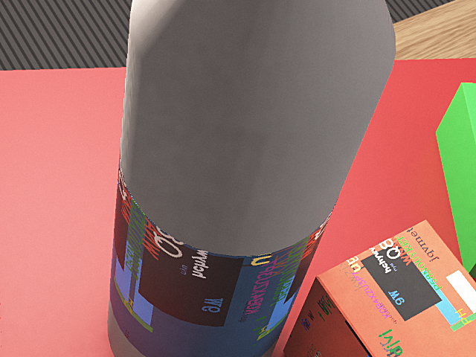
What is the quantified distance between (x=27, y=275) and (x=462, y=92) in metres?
0.26

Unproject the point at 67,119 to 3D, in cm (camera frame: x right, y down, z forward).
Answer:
(-9.9, -3.4, 57.8)

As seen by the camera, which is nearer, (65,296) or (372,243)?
(65,296)

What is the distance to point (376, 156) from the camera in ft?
1.95

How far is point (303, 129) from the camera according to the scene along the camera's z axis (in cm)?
30.3

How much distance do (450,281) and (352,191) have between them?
0.437 ft

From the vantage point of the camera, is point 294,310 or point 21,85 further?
point 21,85

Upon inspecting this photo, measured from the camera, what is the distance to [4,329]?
19.76 inches

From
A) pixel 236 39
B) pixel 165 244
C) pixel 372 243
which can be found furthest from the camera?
pixel 372 243

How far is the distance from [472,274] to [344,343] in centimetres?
13.5

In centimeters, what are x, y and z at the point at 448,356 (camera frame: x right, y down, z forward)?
(9.2, 7.8, 43.4)

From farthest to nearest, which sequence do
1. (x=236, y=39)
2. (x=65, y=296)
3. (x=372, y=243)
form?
(x=372, y=243)
(x=65, y=296)
(x=236, y=39)

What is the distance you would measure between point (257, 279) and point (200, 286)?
0.89 inches

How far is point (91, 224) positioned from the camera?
1.779 ft

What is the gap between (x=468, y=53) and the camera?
131.2 cm

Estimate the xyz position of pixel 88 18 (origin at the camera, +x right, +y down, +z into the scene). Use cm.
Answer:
(-36.1, -38.9, 241.1)

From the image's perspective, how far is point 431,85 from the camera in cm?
63.2

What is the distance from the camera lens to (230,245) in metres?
0.36

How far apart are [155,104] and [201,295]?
0.346 feet

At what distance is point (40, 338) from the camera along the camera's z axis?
502 mm

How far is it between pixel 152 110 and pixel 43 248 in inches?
9.11

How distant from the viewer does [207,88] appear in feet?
0.98

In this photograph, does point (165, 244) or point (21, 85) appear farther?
point (21, 85)
